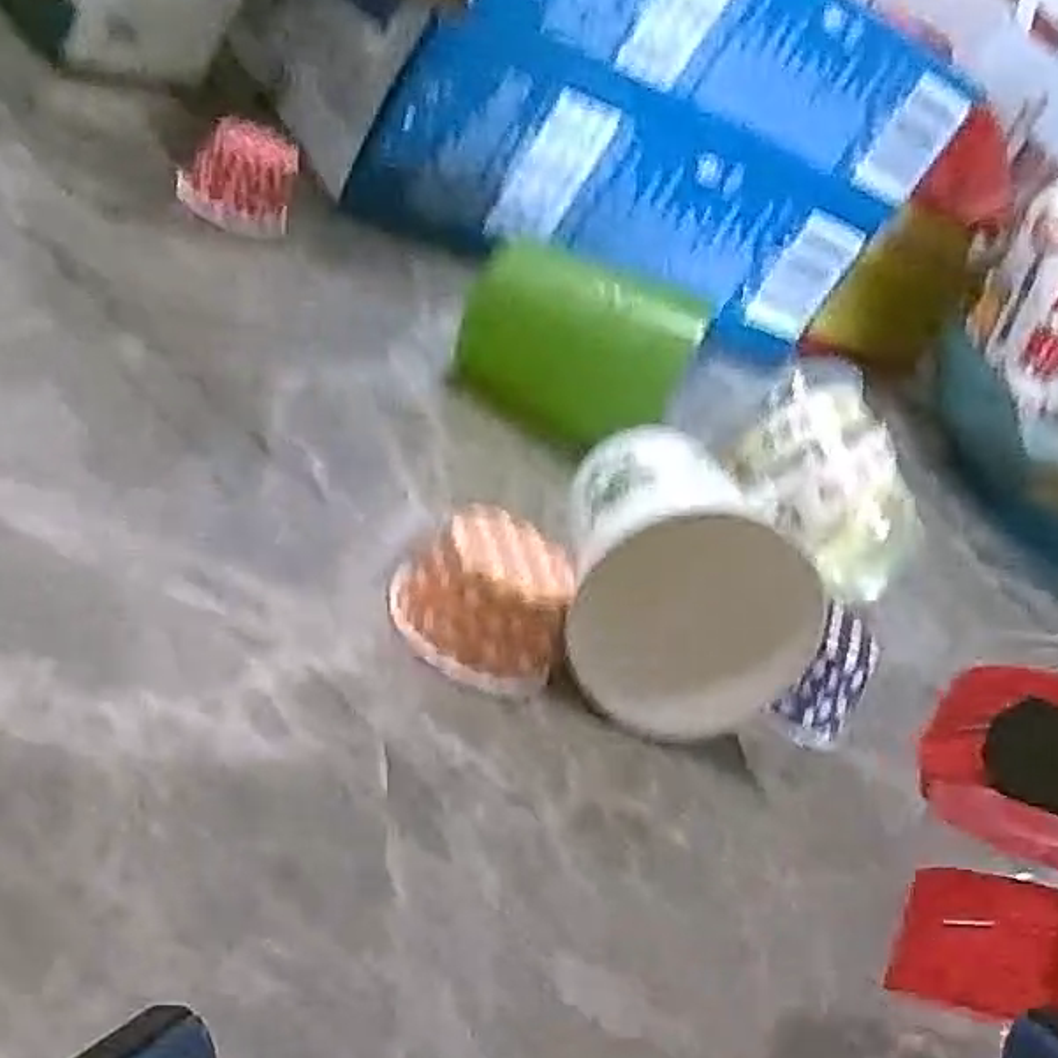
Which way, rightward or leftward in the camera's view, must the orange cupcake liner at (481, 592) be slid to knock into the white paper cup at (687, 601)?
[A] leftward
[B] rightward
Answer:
[B]
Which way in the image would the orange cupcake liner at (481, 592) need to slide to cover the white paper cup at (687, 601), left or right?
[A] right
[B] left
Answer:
[A]
